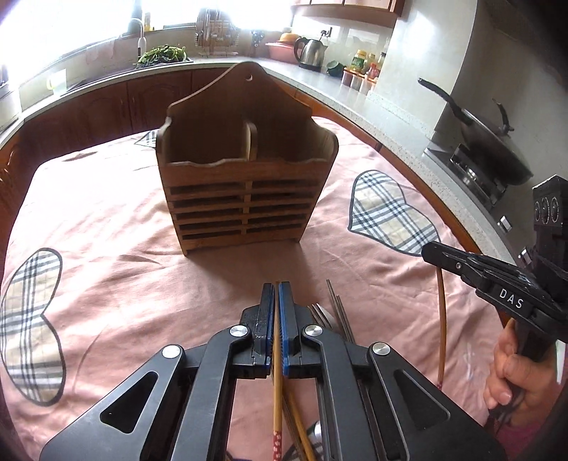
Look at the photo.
The camera's distance to the spot at (351, 81) comes out to 85.8cm.
The depth of the spot at (297, 220) is 23.6cm.
When the spot at (238, 91) and the spot at (308, 300) are compared by distance to the camera, the closer is the spot at (238, 91).
The spot at (265, 221) has a depth from the camera of 22.5cm.
From where the picture was taken, the spot at (405, 83) is about 58.9cm away.
